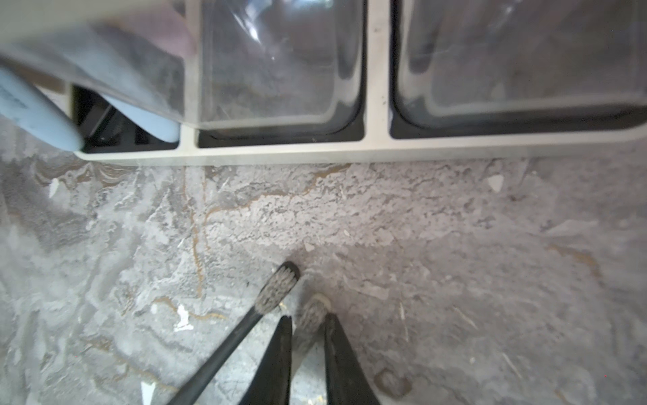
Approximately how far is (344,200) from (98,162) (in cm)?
14.9

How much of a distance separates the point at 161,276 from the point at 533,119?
0.18 metres

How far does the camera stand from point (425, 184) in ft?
0.30

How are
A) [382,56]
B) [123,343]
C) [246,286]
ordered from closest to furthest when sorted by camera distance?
[382,56] → [246,286] → [123,343]

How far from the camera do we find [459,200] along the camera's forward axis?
0.09 metres

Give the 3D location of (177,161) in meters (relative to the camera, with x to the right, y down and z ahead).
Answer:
(-0.065, -0.018, 0.111)

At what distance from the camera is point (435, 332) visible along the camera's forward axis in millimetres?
91

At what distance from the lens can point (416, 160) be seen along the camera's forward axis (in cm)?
9.0

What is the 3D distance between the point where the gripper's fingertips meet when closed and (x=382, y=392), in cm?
3.9

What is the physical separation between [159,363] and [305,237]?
0.11m

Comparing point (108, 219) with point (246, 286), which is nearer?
point (246, 286)

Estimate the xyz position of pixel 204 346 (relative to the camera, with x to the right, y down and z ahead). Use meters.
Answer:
(-0.055, 0.071, 0.118)

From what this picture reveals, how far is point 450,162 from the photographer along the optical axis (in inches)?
3.52

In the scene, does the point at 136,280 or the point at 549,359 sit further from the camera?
the point at 136,280

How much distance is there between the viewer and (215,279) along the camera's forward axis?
0.380 ft

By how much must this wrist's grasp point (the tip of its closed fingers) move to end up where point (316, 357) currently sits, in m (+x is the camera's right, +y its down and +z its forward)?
(0.002, 0.016, 0.007)

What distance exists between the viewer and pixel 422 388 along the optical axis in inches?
3.62

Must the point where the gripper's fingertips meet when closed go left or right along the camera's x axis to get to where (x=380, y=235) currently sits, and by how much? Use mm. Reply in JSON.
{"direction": "right", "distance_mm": 29}

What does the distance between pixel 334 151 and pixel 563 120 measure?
7.7 cm

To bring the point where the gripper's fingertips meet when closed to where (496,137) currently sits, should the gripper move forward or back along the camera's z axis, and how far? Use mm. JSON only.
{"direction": "back", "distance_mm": 19}

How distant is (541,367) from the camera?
8.2cm

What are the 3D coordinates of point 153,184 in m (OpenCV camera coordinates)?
(-0.087, -0.008, 0.126)

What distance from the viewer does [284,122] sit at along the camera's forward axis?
0.09 meters

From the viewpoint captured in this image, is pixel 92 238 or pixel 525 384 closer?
pixel 525 384

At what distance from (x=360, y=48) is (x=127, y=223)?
147 mm

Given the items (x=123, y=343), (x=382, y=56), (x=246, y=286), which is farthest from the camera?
(x=123, y=343)
